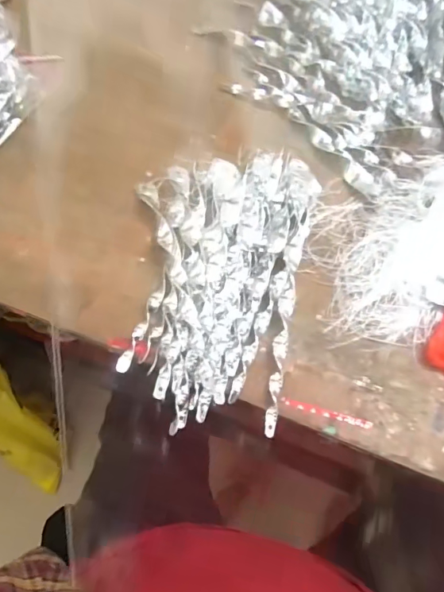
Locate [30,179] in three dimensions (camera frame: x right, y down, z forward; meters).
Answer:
(-0.258, -0.152, 0.624)

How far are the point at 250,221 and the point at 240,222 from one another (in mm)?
12

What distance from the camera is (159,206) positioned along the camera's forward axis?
0.55 meters

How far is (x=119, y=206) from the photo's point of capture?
0.59 meters

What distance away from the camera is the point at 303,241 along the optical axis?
0.51 m

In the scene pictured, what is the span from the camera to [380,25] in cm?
67.2

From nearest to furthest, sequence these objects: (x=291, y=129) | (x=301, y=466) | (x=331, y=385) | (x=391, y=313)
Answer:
1. (x=331, y=385)
2. (x=391, y=313)
3. (x=291, y=129)
4. (x=301, y=466)

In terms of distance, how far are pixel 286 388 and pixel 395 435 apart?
10.9cm

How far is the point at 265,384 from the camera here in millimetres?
433

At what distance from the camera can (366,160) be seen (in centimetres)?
59.6

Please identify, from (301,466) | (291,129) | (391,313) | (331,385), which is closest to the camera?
(331,385)

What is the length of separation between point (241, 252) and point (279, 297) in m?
0.06

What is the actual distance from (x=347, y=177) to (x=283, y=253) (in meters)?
0.17

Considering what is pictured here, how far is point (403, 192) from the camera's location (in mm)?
569

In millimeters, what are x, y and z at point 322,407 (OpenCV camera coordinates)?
(97, 110, 421)

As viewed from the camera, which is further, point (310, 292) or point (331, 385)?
point (310, 292)

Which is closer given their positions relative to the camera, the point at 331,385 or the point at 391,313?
the point at 331,385

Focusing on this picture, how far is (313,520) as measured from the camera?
1027mm

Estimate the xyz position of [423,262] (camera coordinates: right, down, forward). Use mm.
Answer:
(225, -33, 506)

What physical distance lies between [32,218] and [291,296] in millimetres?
383

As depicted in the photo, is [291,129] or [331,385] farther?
[291,129]

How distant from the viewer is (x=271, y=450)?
1.03 m

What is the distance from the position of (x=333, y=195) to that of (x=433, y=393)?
0.879 feet
